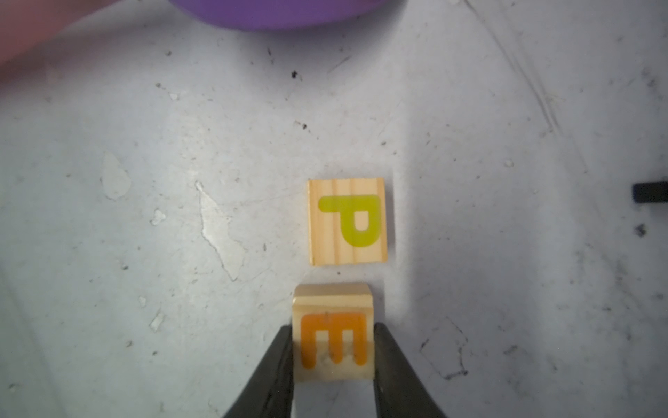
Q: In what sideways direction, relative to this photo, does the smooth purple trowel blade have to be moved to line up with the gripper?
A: Right.
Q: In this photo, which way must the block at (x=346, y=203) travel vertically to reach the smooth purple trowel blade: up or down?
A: Up.
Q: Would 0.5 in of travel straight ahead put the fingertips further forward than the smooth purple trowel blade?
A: No.
